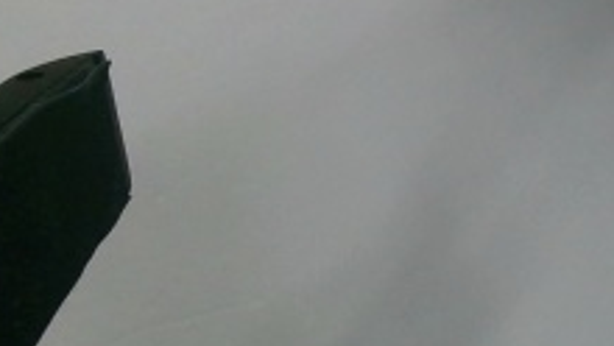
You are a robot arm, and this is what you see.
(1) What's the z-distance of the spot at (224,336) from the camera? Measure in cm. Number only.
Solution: 17.5
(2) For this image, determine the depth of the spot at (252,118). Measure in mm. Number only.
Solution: 213
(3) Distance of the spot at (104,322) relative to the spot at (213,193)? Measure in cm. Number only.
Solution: 4.8
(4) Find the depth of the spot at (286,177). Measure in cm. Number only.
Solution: 20.0
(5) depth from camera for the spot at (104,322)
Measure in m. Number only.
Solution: 0.180
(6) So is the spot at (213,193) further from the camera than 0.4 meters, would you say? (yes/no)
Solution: No
